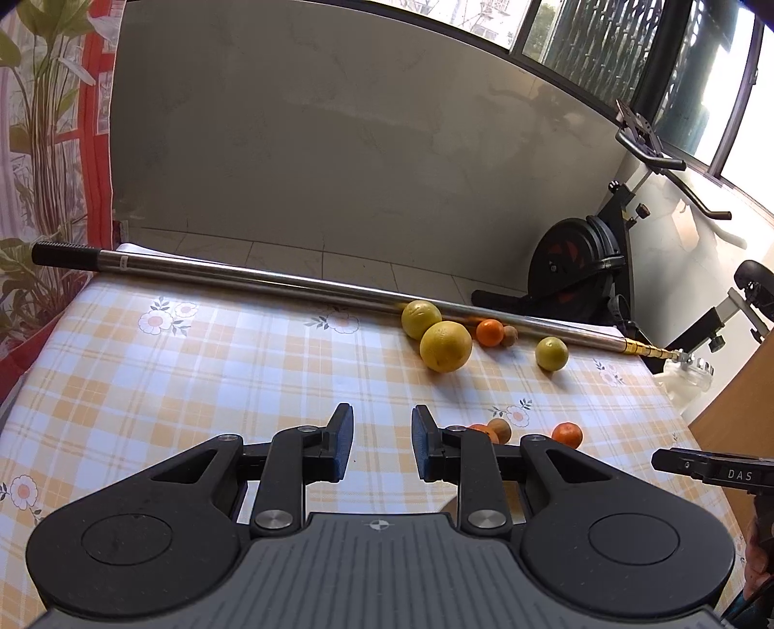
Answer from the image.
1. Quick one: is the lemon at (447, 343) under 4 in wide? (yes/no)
Yes
